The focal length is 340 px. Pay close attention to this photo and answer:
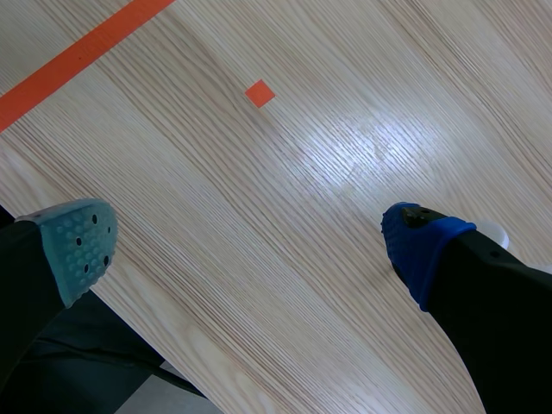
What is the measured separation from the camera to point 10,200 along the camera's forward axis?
0.815 feet

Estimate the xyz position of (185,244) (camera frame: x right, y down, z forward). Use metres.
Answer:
(-0.078, 0.032, 0.275)

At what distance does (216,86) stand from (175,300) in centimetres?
18.2

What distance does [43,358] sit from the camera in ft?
1.354

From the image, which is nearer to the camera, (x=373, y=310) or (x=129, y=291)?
(x=129, y=291)

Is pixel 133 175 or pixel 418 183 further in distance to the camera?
pixel 418 183

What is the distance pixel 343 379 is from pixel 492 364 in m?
0.256

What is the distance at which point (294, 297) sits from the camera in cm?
29.3

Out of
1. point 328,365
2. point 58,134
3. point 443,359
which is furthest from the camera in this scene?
point 443,359

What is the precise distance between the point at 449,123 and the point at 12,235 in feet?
1.190

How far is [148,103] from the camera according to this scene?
275mm

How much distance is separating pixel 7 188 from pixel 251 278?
0.197m

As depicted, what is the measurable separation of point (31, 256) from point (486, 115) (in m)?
0.402

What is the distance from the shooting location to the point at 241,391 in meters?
0.277

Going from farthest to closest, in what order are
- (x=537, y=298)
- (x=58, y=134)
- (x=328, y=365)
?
1. (x=328, y=365)
2. (x=58, y=134)
3. (x=537, y=298)

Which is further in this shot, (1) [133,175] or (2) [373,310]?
(2) [373,310]

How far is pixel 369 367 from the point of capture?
0.999ft

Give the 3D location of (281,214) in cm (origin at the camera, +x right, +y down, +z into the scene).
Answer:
(0.0, 0.8, 29.5)

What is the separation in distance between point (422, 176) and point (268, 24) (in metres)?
0.203

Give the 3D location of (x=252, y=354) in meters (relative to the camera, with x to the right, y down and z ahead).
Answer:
(-0.024, 0.126, 0.281)

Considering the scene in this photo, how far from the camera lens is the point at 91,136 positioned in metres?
0.264

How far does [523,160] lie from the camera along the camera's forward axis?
35.8cm

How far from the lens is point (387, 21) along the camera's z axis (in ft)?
1.085
